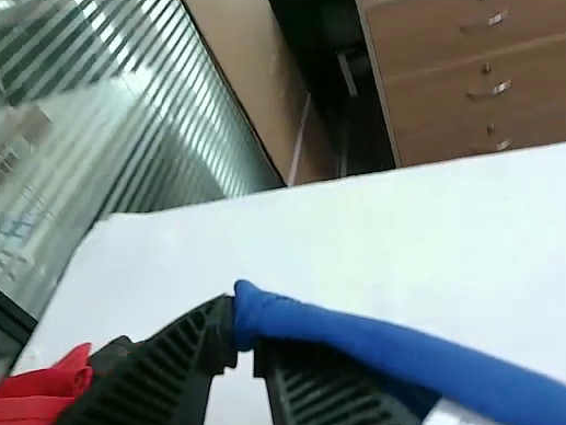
Of the bunched red cloth located at <21, 405> and the spot at <468, 8>, the one farther from the camera is the spot at <468, 8>.
In this image, the depth of the spot at <232, 190> is roughly 1.243 m.
From the viewpoint of this photo, the spot at <454, 209> is 0.505 m away.
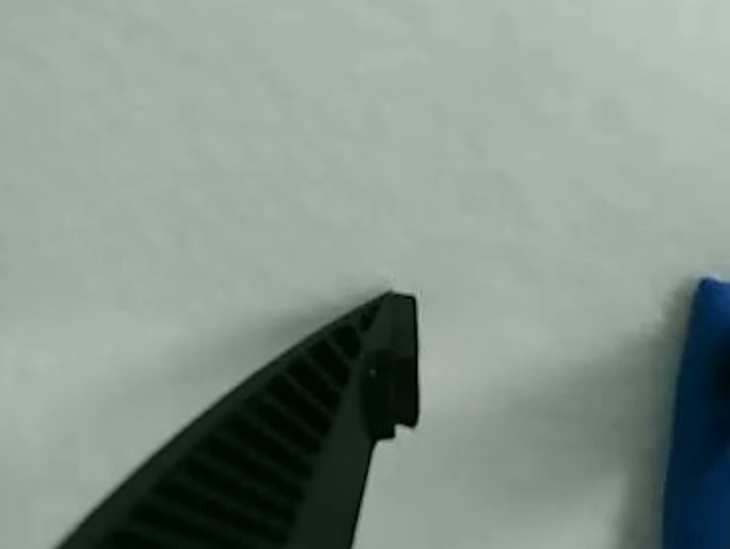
Of the spot at <144, 359> and the spot at <237, 426>, the one farther from the camera is the spot at <144, 359>.
In this image, the depth of the spot at <474, 146> is roughly 0.133 m.
From the viewpoint of this photo, the spot at <591, 56> is 0.126 m away.
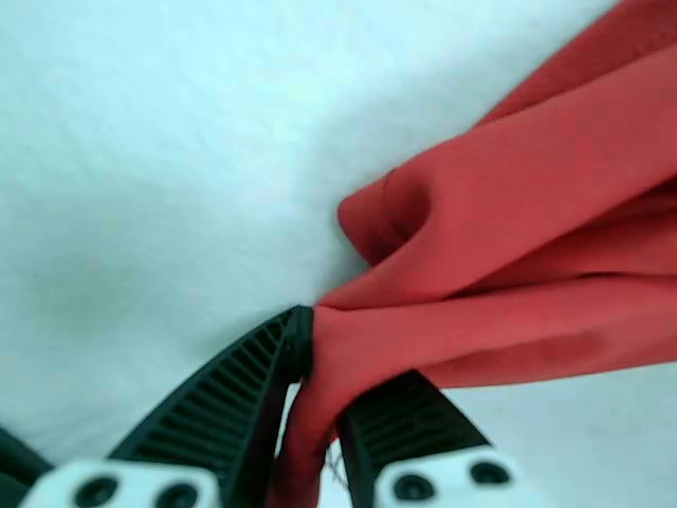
Of the spot at <550, 100> and the spot at <58, 342>, the one farther from the camera is the spot at <58, 342>.
In this image, the depth of the red shirt located at <508, 234> is roughly 0.101 m.
From the viewpoint of this photo, the spot at <273, 327> is 0.122 m away.
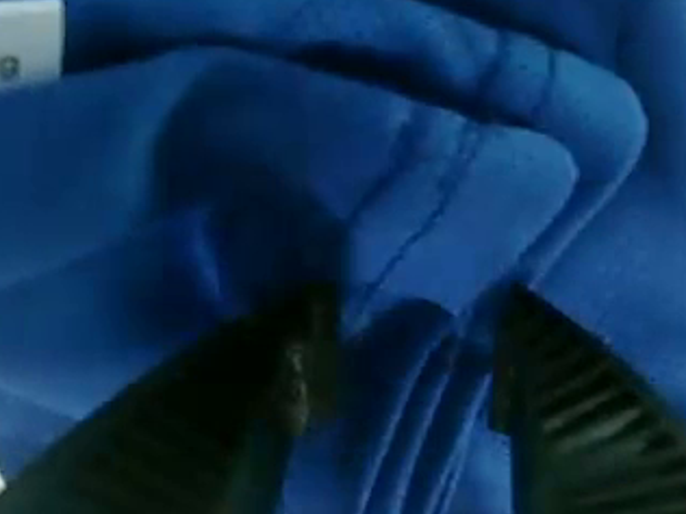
Of the spot at <100, 391> and the spot at <613, 389>, the one farther from the camera is the spot at <100, 391>.
In this image, the depth of the spot at <94, 465> is roughly 0.098 m.
From the viewpoint of this photo, the spot at <53, 358> is 0.145 m away.
